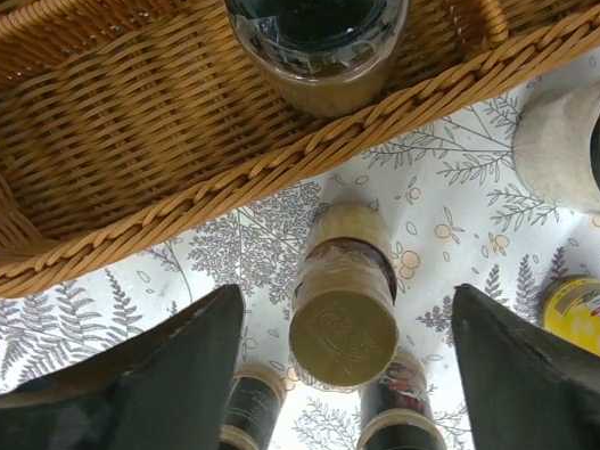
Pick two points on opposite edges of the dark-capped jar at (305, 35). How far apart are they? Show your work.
Physical size ≈ 5.5 cm
Opposite edges: (235, 35), (401, 35)
Apparent size = 401 − 235 = 166 px
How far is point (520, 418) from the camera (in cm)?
8.8
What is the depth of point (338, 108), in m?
0.224
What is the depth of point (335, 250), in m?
0.162
